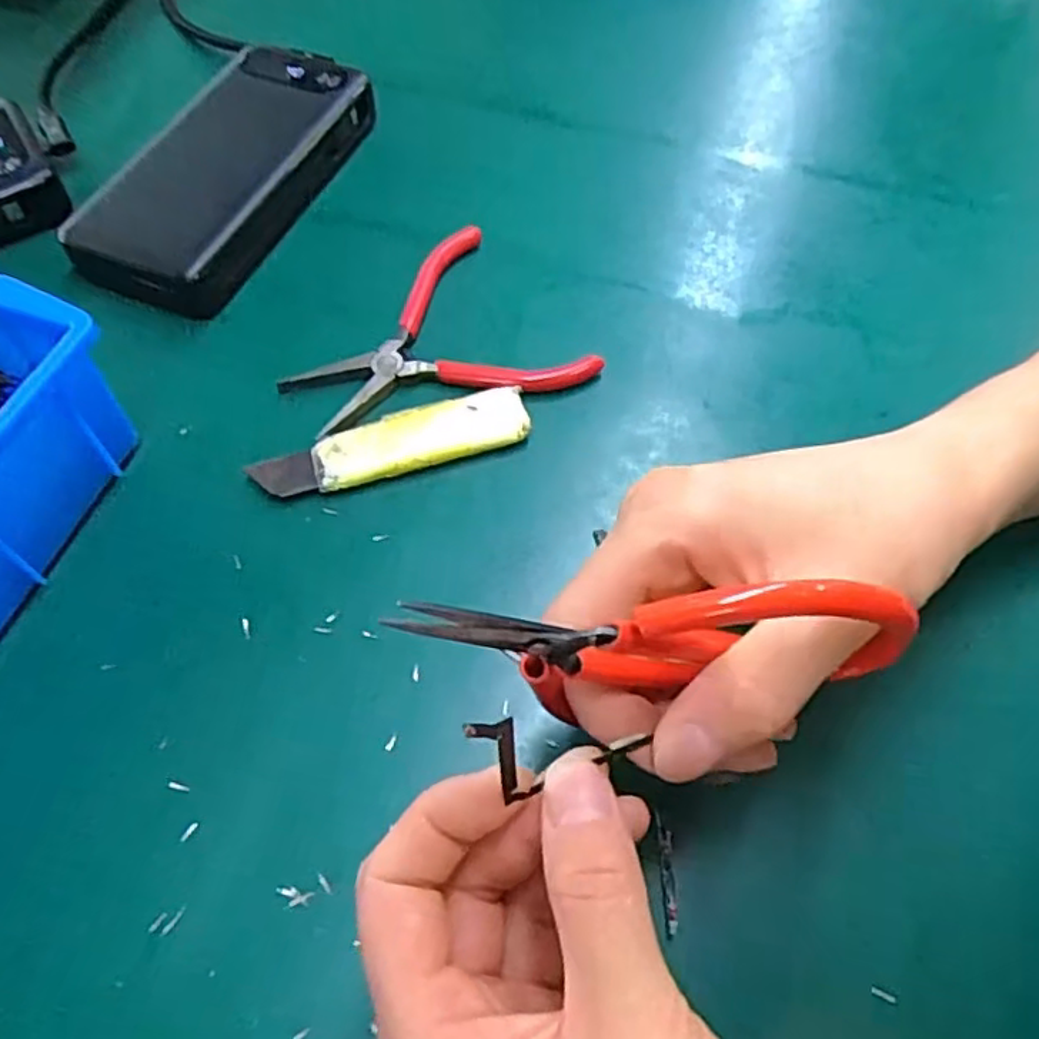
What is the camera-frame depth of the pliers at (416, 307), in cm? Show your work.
Opposite edges: (280, 390), (471, 226)
Real size parallel to the image plane ~ 10.6 cm
Apparent size = sqrt((471 - 280)**2 + (390 - 226)**2) = 252 px
Focal length ~ 820 px
Depth = focal length * real size / apparent size = 820 * 10.6 / 252 = 34.5 cm
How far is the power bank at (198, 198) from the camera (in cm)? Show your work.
Opposite edges: (116, 292), (344, 65)
Real size parallel to the image plane ~ 14.7 cm
Apparent size = sqrt((344 - 116)**2 + (292 - 65)**2) = 322 px
Depth = focal length * real size / apparent size = 820 * 14.7 / 322 = 37.4 cm
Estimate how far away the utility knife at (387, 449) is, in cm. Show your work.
Opposite edges: (252, 482), (526, 409)
Real size parallel to the image plane ~ 10.8 cm
Apparent size = sqrt((526 - 252)**2 + (482 - 409)**2) = 284 px
Depth = focal length * real size / apparent size = 820 * 10.8 / 284 = 31.2 cm
